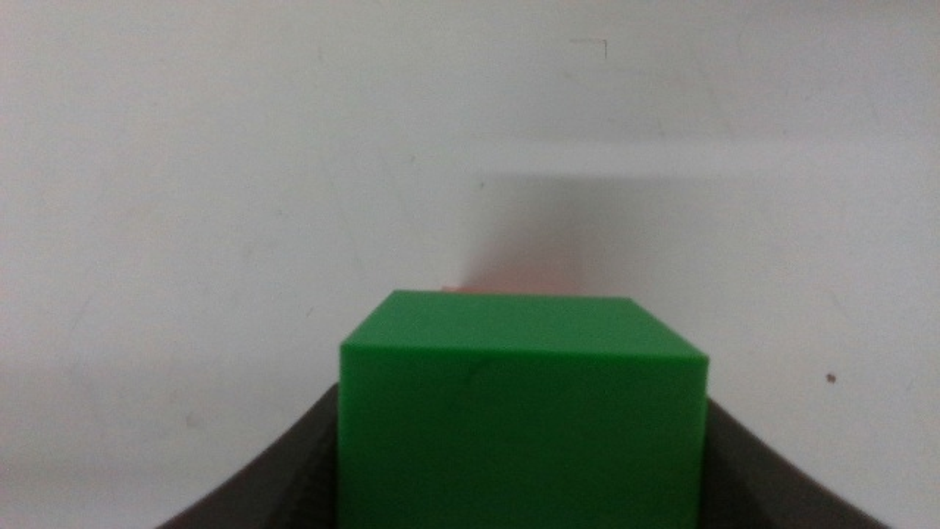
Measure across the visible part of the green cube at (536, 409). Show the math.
Physical size ~ 5.7 cm
Opposite edges: (340, 409), (705, 409)
Apparent size = 705 - 340 = 365 px
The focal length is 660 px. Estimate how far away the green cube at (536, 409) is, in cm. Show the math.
Distance from the camera = focal length * physical size / apparent size = 660 * 5.7 / 365 = 10.3 cm
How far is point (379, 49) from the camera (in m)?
0.262
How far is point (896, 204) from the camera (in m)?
0.247
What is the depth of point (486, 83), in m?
0.259
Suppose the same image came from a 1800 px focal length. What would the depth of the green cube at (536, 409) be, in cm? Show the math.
Distance from the camera = focal length * physical size / apparent size = 1800 * 5.7 / 365 = 28.1 cm
